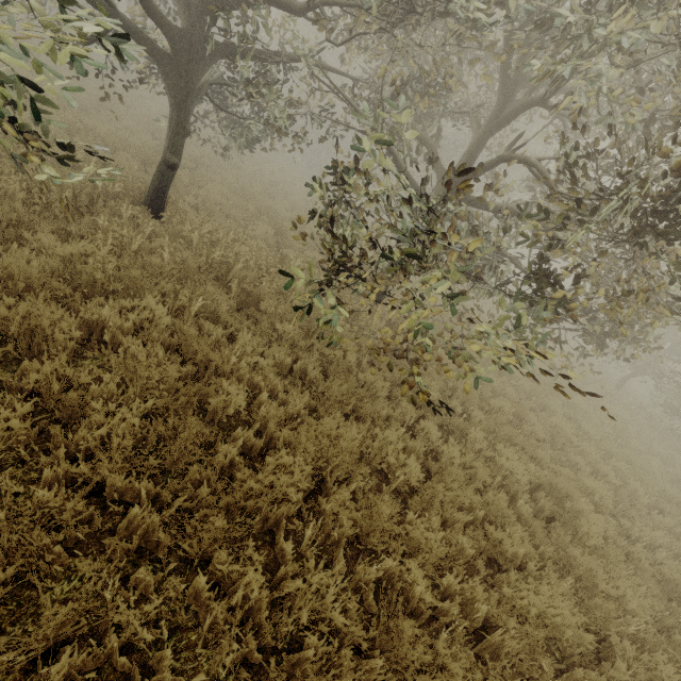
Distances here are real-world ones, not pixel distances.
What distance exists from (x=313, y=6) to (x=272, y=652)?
356 inches

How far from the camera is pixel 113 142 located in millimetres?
10062

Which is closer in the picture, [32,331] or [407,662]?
[407,662]

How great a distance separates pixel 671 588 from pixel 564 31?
26.9 feet

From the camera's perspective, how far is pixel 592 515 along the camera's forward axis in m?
5.61

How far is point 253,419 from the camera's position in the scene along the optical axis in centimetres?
434

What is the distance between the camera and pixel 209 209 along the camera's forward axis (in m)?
9.75

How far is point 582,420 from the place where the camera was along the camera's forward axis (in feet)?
33.2

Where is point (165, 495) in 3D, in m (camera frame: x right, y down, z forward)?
(-1.58, 1.39, 3.07)

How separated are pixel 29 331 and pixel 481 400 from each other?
28.0 ft

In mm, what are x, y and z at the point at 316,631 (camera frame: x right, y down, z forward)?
(-208, 2534, 2965)

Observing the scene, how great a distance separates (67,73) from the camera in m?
16.0

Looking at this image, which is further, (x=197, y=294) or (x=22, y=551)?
(x=197, y=294)

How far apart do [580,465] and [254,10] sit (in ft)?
36.7

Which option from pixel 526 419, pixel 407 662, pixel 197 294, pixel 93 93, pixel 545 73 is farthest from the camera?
pixel 93 93

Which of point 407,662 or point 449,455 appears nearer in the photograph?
point 407,662

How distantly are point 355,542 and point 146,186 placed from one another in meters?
9.15

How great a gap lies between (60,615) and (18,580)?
2.77 ft

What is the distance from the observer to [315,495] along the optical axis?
410cm

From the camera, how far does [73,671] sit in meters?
2.02

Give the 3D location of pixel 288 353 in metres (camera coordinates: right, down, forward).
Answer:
(-0.91, 0.23, 5.99)

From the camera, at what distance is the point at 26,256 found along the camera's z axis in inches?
182

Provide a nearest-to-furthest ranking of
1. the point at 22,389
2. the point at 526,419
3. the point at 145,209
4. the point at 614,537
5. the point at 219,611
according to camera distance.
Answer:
1. the point at 219,611
2. the point at 22,389
3. the point at 614,537
4. the point at 145,209
5. the point at 526,419
